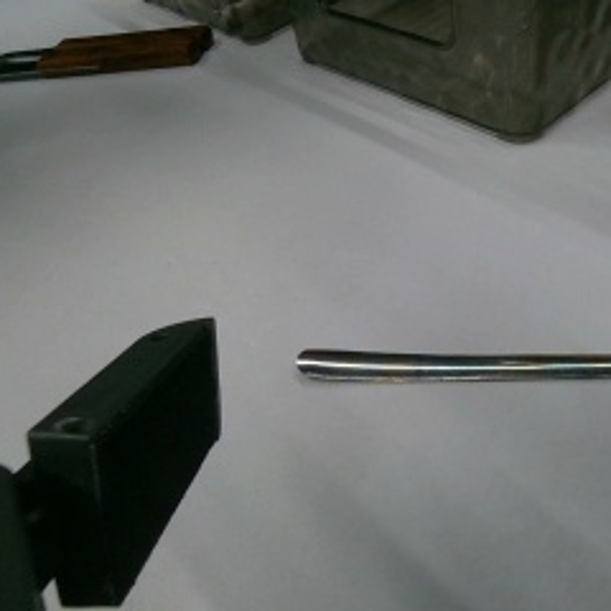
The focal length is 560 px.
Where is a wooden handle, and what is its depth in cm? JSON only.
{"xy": [161, 47], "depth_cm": 31.2}
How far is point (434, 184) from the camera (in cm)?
21.0
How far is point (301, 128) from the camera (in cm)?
25.0
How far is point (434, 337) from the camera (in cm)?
16.2
